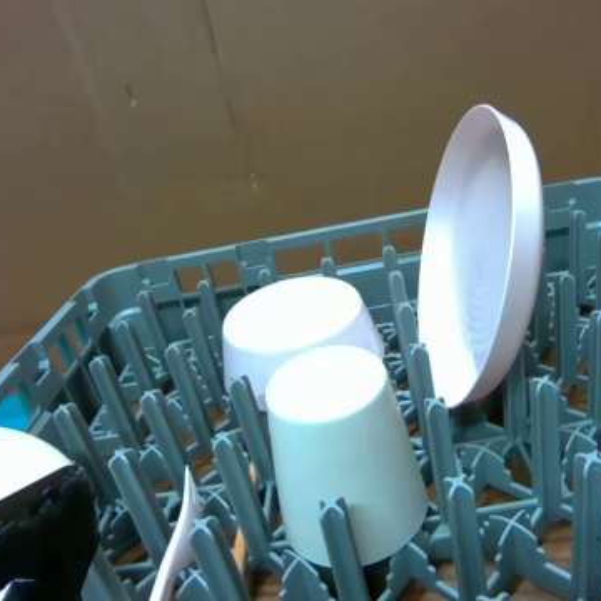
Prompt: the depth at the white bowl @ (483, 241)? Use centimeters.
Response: roughly 35.5 centimeters

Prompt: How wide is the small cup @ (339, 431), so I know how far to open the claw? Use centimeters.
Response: roughly 6.4 centimeters

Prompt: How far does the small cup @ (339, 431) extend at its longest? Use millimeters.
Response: roughly 101 millimeters

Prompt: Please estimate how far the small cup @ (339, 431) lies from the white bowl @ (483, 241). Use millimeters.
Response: roughly 182 millimeters

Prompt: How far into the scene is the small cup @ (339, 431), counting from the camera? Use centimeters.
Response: roughly 22.8 centimeters

